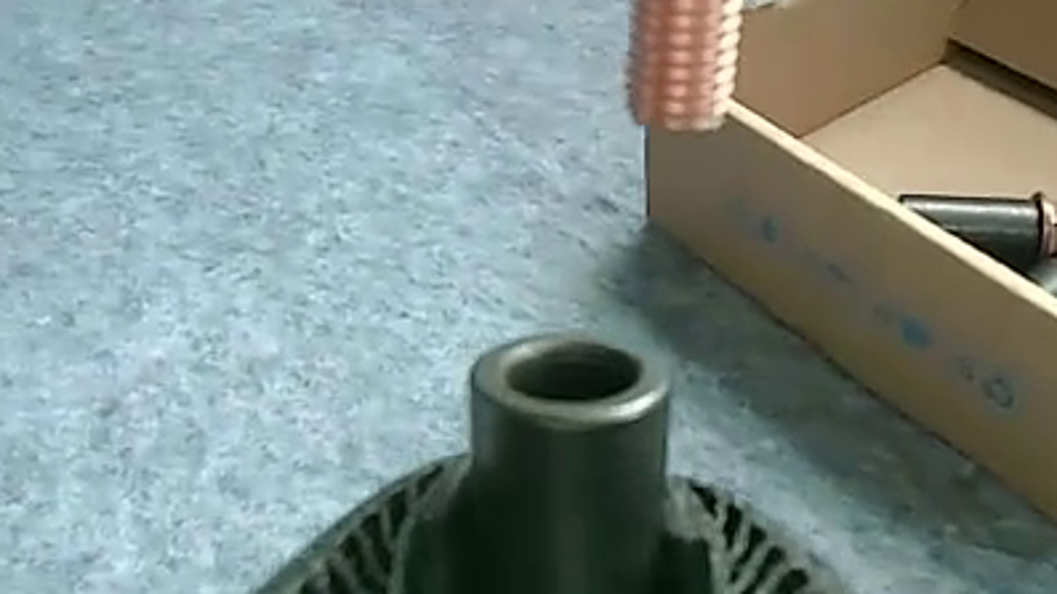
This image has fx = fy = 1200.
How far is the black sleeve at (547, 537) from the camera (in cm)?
11.4
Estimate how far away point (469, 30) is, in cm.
40.6
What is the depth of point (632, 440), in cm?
10.6
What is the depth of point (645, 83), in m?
0.102
